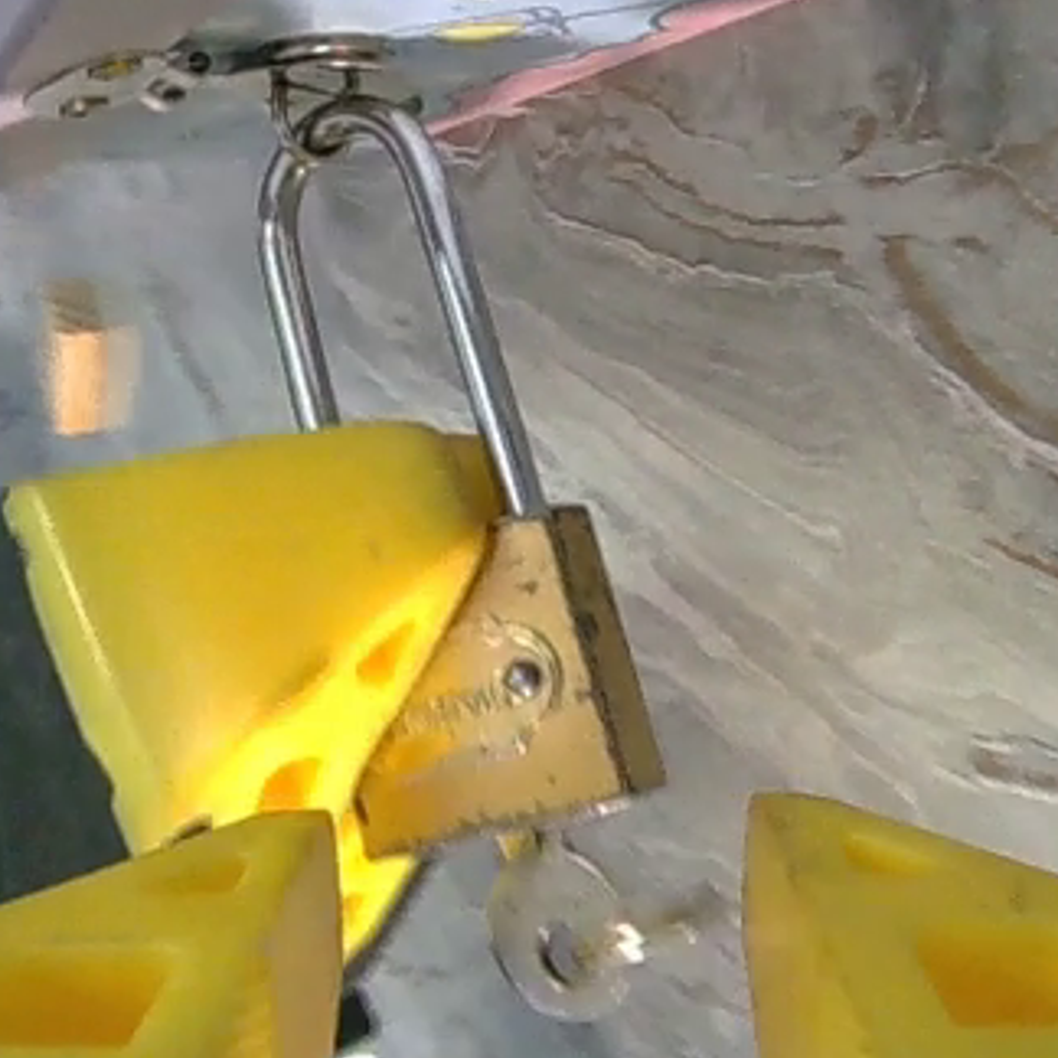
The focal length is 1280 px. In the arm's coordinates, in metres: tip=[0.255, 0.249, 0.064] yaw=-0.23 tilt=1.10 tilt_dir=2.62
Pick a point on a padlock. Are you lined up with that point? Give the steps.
Padlock: pixel (511, 690)
Going straight down, the gripper lands at: (1020, 716)
Error right in the picture ≈ -0.019 m
Error up in the picture ≈ 0.005 m
Picture right, in the arm's axes = (cos(yaw), sin(yaw)) = (cos(-0.23), sin(-0.23)) = (0.974, -0.228)
Picture up, in the arm's axes = (-sin(yaw), cos(yaw)) = (0.228, 0.974)
Move = error right * picture right + error up * picture up = -0.019 * (0.974, -0.228) + 0.005 * (0.228, 0.974) = (-0.017, 0.009) m
Target = tip + move = (0.255, 0.249) + (-0.017, 0.009) = (0.238, 0.258) m
Distance to move = sqrt((-0.017)^2 + 0.009^2) = 0.019 m
Lined up (within 0.02 m)? 0.019 < 0.02, so yes
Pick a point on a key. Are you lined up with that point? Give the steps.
Key: pixel (573, 932)
Going straight down, the gripper lands at: (1020, 716)
Error right in the picture ≈ -0.013 m
Error up in the picture ≈ -0.015 m
Picture right, in the arm's axes = (cos(yaw), sin(yaw)) = (cos(-0.23), sin(-0.23)) = (0.974, -0.228)
Picture up, in the arm's axes = (-sin(yaw), cos(yaw)) = (0.228, 0.974)
Move = error right * picture right + error up * picture up = -0.013 * (0.974, -0.228) + (-0.015) * (0.228, 0.974) = (-0.016, -0.012) m
Target = tip + move = (0.255, 0.249) + (-0.016, -0.012) = (0.239, 0.237) m
Distance to move = sqrt((-0.016)^2 + (-0.012)^2) = 0.02000 m
Lined up (within 0.02 m)? 0.02000 >= 0.02, so no
